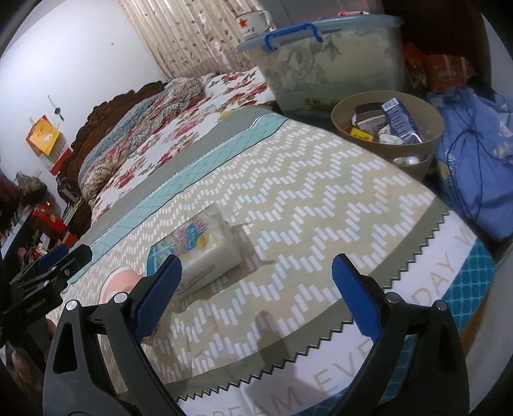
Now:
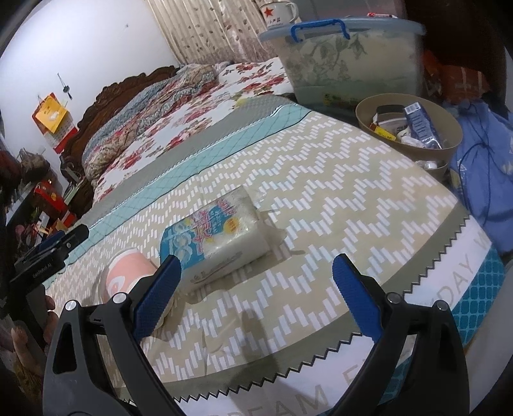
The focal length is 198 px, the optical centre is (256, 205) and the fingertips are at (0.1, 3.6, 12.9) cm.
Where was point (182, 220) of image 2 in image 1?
[164, 238]
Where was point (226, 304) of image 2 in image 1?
[205, 313]
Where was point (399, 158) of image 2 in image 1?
[371, 159]
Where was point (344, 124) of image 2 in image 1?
[318, 130]
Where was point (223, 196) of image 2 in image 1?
[198, 214]
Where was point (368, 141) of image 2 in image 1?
[340, 145]
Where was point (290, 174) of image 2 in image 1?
[263, 187]
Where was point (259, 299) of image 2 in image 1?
[234, 307]
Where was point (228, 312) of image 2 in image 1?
[207, 320]
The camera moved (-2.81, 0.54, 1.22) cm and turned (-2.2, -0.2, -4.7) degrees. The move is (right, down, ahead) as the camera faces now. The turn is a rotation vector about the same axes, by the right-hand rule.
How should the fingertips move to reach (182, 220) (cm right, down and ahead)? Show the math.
In image 1: (164, 238)
Lens distortion: too large to triangulate
Estimated depth ≈ 18.4 cm
Right of the camera ≈ -7.3 cm
Down from the camera ≈ 1.4 cm
Offset = (right, down, depth) - fingertips = (-7.3, 1.4, 18.4) - (0.1, 3.6, 12.9) = (-7.4, -2.2, 5.5) cm
Would the fingertips close on that exact spot? no
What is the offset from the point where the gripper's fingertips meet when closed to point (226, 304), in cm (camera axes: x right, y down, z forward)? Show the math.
In image 1: (205, 313)
Lens distortion: too large to triangulate
Estimated depth ≈ 14.9 cm
Right of the camera ≈ -2.5 cm
Down from the camera ≈ 8.3 cm
Offset = (right, down, depth) - fingertips = (-2.5, 8.3, 14.9) - (0.1, 3.6, 12.9) = (-2.6, 4.7, 2.0) cm
Would the fingertips close on that exact spot? no
